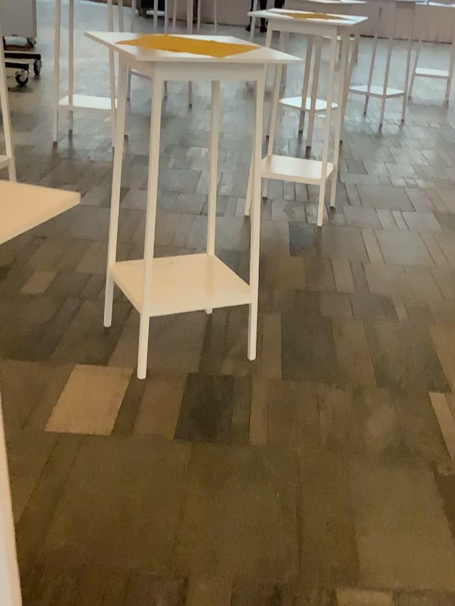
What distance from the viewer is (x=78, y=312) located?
3583mm

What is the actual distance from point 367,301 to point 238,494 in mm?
1634

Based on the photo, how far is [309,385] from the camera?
3084 mm

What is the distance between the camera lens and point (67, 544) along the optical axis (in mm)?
2228

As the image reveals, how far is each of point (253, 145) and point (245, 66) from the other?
41 cm

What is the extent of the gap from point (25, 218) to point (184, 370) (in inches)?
83.1

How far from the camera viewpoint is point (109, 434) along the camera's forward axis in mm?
2732

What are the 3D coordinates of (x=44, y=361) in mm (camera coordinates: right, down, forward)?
(-705, 227, 3172)

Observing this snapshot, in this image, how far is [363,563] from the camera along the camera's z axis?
7.28 ft

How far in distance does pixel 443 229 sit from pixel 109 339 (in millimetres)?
2443

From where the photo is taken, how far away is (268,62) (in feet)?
8.66

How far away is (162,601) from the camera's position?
6.75 ft

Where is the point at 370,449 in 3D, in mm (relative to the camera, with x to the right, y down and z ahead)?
(482, 492, 2712)

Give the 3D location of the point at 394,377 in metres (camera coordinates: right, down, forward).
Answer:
(0.66, 0.29, 3.18)

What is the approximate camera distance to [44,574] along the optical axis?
2.12 metres

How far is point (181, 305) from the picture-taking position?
116 inches
